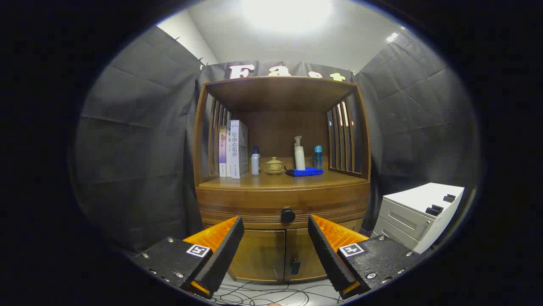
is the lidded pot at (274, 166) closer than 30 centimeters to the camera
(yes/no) no
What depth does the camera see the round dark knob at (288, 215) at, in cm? around 31.5 centimeters
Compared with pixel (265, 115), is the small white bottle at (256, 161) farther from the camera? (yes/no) no
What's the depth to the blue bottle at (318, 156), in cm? around 61.4 centimeters
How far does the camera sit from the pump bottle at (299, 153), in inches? around 24.5 inches
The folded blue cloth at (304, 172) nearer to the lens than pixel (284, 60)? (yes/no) yes
